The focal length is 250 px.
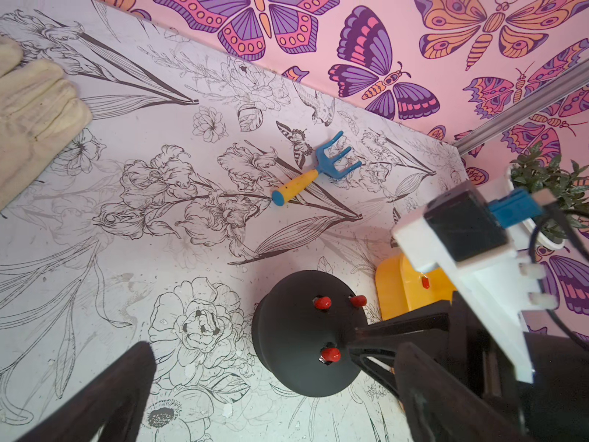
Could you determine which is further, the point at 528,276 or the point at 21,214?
the point at 21,214

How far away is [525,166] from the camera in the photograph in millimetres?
512

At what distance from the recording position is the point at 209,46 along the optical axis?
455mm

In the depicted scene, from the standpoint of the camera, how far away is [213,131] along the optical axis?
377 millimetres

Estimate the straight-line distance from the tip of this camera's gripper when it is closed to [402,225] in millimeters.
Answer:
98

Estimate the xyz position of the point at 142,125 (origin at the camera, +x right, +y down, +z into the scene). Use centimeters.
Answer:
(-20.9, -12.2, 32.1)

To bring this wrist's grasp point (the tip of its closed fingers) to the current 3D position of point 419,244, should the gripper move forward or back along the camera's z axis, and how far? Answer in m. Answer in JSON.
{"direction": "forward", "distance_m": 0.049}

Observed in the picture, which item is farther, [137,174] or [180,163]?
[180,163]

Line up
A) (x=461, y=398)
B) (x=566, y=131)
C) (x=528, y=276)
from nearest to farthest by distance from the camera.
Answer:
(x=461, y=398) < (x=528, y=276) < (x=566, y=131)

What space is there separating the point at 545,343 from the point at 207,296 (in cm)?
28.3

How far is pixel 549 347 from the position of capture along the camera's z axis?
149 millimetres

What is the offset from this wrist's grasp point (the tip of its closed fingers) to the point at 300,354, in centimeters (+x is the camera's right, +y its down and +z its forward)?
(1.2, 6.3, 12.9)

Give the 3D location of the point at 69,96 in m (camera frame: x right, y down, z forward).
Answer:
(-0.269, -0.139, 0.272)

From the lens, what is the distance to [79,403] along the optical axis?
0.061 m

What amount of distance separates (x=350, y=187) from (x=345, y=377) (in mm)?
331

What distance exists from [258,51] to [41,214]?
1.463 feet

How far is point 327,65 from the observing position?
1.773 ft

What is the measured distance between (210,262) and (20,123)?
249 millimetres

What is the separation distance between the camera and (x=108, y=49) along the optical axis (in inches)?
13.18

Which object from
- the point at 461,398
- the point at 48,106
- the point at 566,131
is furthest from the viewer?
the point at 566,131

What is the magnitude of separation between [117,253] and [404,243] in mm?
281

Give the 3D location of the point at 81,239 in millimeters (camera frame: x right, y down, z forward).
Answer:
(-226, 18, 246)

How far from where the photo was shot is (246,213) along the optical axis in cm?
35.6

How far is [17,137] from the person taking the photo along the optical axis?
0.239 metres

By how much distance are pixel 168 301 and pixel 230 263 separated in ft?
0.274

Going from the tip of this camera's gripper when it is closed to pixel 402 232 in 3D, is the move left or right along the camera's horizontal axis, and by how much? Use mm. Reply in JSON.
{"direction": "right", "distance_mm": 69}

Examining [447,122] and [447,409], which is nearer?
[447,409]
